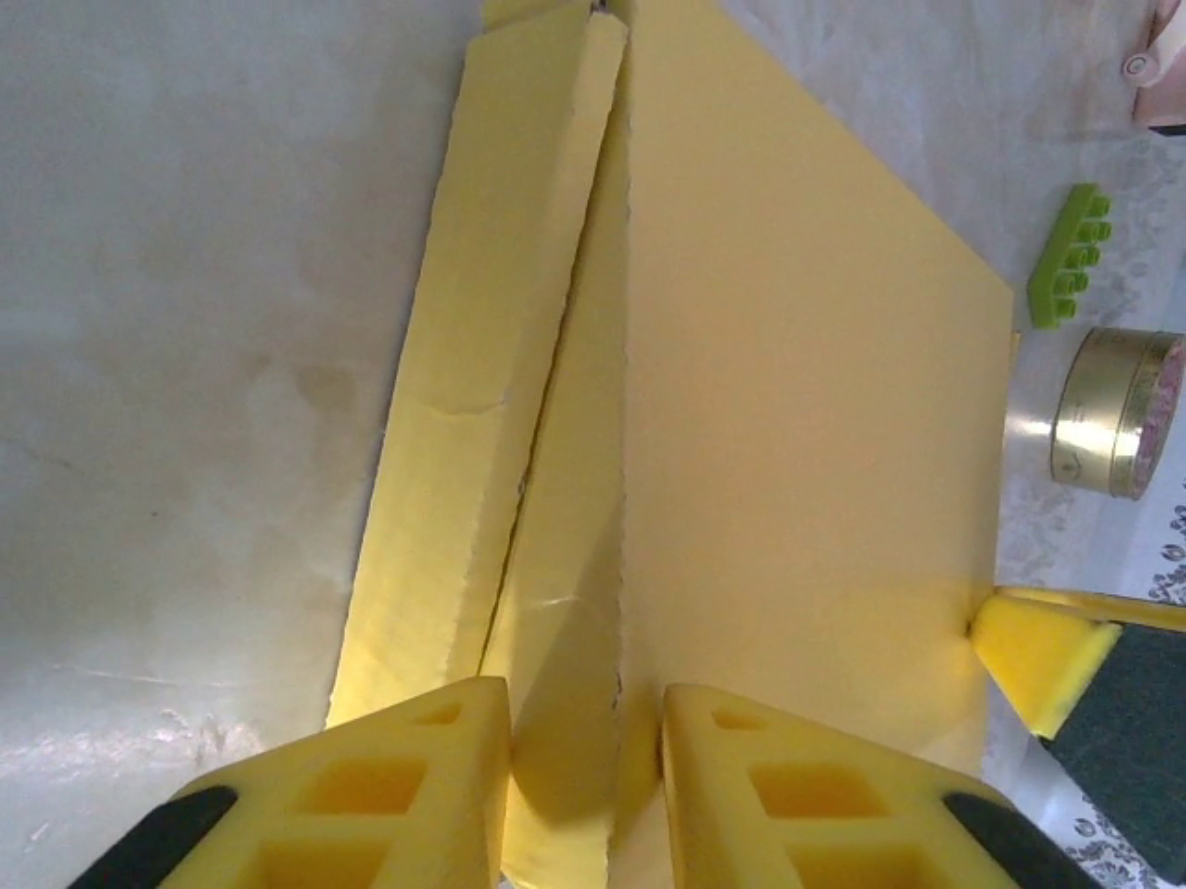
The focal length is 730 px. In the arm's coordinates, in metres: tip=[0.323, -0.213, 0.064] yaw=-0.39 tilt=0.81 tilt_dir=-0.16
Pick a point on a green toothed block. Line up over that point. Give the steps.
Green toothed block: at (1070, 252)
Spot straight below the gripper: (587, 716)
Error right in the picture ~ 0.343 m
Error up in the picture ~ 0.055 m
Picture right, in the arm's axes = (cos(yaw), sin(yaw)) = (cos(-0.39), sin(-0.39)) = (0.925, -0.380)
Picture up, in the arm's axes = (-sin(yaw), cos(yaw)) = (0.380, 0.925)
Move = error right * picture right + error up * picture up = 0.343 * (0.925, -0.380) + 0.055 * (0.380, 0.925) = (0.338, -0.079) m
Goal = tip + move = (0.323, -0.213) + (0.338, -0.079) = (0.661, -0.292) m
Distance to move = sqrt(0.338**2 + (-0.079)**2) = 0.347 m
Lined up to begin with (within 0.02 m)? 0.347 >= 0.02, so no
